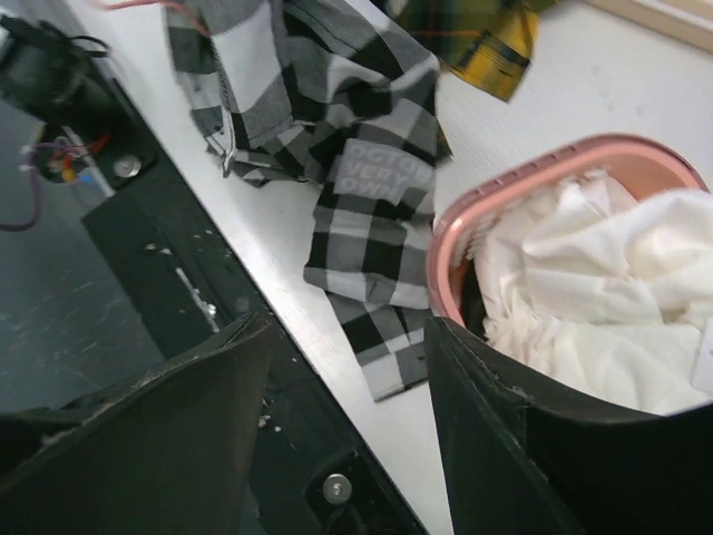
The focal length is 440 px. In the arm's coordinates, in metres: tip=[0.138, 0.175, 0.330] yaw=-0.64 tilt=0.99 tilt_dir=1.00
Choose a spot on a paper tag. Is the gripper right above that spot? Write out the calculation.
Paper tag: pixel (702, 378)
Going straight down, the gripper lands at: (384, 316)
Gap right in the image ≈ 0.210 m
Gap up in the image ≈ -0.039 m
Image right, in the arm's axes = (cos(yaw), sin(yaw)) = (cos(-0.64), sin(-0.64)) = (0.802, -0.597)
Image up, in the arm's axes = (-sin(yaw), cos(yaw)) = (0.597, 0.802)
Move = gap right × image right + gap up × image up = 0.210 × (0.802, -0.597) + (-0.039) × (0.597, 0.802) = (0.145, -0.157) m
Target = tip + move = (0.138, 0.175) + (0.145, -0.157) = (0.283, 0.018) m
Length of the move = √(0.145² + (-0.157)²) = 0.214 m
Lined up (within 0.02 m)? 0.214 ≥ 0.02, so no
